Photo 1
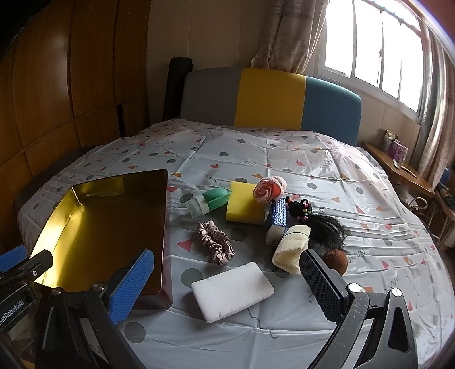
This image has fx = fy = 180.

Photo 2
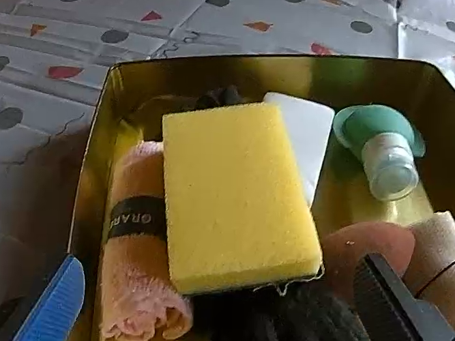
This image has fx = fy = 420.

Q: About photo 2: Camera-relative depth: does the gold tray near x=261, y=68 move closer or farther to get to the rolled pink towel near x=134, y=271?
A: closer
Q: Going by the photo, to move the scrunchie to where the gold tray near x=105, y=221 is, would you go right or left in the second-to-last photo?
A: left
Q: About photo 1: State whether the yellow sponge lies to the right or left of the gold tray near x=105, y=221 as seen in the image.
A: right
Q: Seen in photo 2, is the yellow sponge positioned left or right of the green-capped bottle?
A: left
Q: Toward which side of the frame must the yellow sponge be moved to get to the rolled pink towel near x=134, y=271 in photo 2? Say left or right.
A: left
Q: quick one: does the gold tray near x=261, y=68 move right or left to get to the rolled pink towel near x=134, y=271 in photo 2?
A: left
